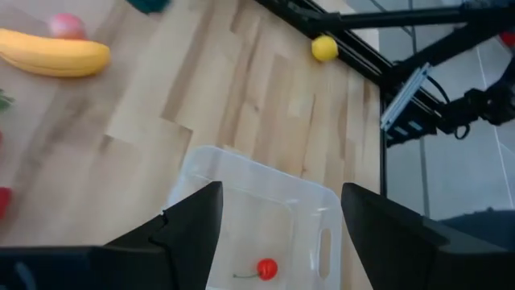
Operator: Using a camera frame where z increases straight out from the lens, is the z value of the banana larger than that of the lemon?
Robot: no
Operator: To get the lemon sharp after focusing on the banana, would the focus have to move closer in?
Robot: no
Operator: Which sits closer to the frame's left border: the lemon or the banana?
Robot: the banana
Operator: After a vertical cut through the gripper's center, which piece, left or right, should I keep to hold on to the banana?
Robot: left
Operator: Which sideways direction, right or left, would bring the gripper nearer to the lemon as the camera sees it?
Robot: right
